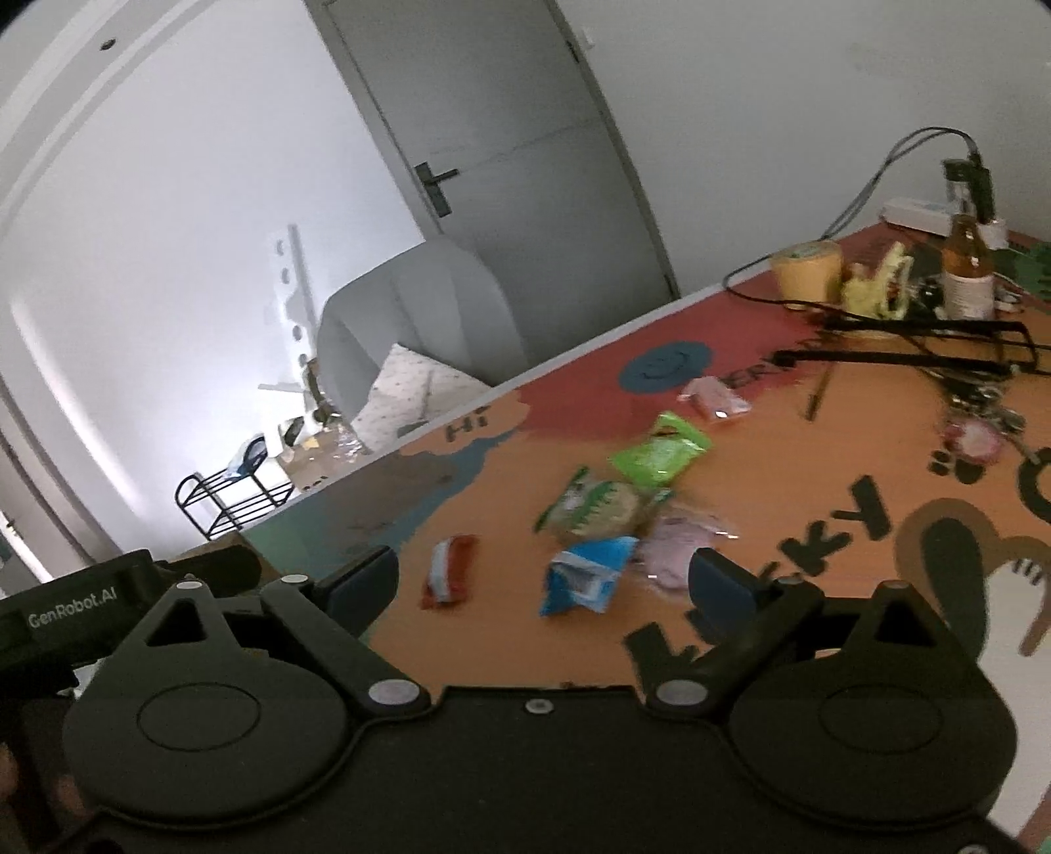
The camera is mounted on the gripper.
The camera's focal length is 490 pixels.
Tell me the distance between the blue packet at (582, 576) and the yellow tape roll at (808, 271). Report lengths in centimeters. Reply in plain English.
The distance from the blue packet at (582, 576) to the yellow tape roll at (808, 271) is 36.7 cm.

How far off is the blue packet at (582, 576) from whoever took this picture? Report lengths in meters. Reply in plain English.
Looking through the camera, the blue packet at (582, 576) is about 0.258 m away.

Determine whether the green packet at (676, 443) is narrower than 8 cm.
Yes

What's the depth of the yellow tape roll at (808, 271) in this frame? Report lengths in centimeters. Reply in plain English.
The z-distance from the camera to the yellow tape roll at (808, 271) is 40.8 cm.

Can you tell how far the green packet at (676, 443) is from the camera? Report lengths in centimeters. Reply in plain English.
Measured from the camera, the green packet at (676, 443) is 32.7 cm away.

